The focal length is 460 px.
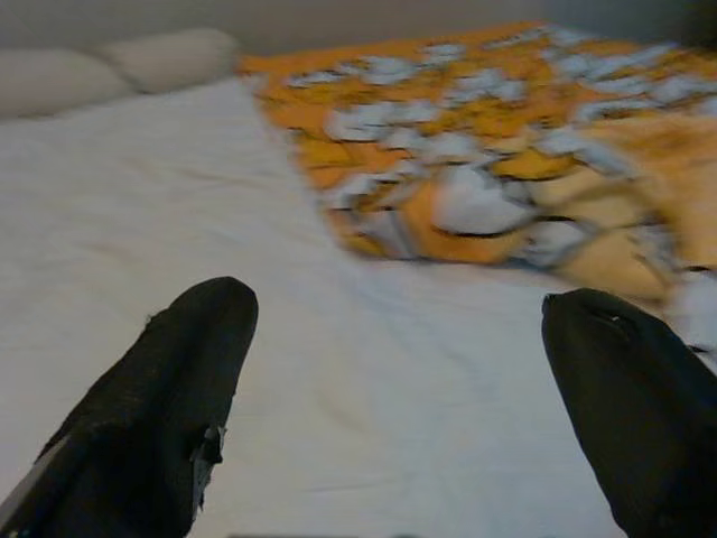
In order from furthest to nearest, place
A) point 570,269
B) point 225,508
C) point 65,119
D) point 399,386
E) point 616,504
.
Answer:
point 65,119
point 570,269
point 399,386
point 225,508
point 616,504

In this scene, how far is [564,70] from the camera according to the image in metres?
0.932

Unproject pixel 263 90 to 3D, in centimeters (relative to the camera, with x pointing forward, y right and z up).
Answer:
(97.4, -20.7, 38.3)

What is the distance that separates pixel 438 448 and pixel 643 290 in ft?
0.750

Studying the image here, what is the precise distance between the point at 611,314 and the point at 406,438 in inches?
11.06

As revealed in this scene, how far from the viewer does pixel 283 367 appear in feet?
1.304

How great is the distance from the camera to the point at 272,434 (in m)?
0.349

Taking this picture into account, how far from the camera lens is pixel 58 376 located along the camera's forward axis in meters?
0.410

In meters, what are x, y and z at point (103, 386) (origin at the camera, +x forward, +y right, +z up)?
(0.064, -0.036, -0.016)

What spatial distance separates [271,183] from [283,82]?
44.8cm

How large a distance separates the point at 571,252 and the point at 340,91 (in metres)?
0.659

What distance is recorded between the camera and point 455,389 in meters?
0.365

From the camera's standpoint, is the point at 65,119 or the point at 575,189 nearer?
the point at 575,189

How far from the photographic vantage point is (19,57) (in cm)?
100.3

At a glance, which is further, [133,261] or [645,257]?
[133,261]

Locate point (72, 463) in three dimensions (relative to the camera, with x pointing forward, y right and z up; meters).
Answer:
(0.055, -0.034, -0.023)

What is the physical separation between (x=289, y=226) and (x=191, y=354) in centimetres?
50.3

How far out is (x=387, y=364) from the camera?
390 millimetres

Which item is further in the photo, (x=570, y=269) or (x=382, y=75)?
(x=382, y=75)

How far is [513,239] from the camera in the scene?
0.440 metres

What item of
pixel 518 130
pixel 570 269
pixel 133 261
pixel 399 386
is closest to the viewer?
pixel 399 386

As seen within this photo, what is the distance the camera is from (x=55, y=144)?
0.861 metres

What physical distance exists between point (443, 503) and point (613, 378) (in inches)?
10.42
